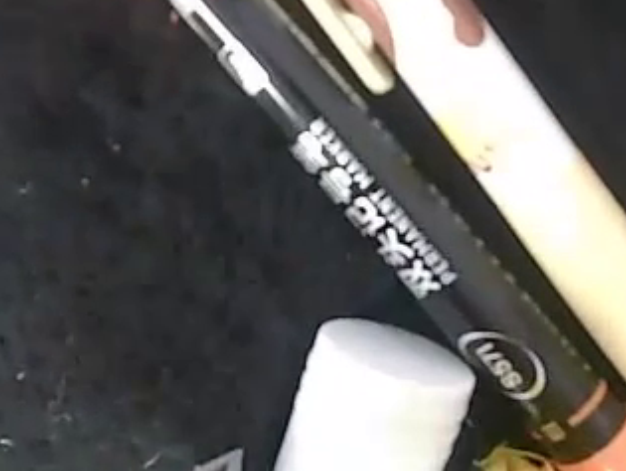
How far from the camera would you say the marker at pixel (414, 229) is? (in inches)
4.4in

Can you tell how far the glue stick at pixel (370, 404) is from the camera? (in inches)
4.3in

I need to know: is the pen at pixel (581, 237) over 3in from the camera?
yes

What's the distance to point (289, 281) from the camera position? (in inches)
4.9in

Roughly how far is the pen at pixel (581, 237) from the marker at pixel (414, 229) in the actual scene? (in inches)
0.8in

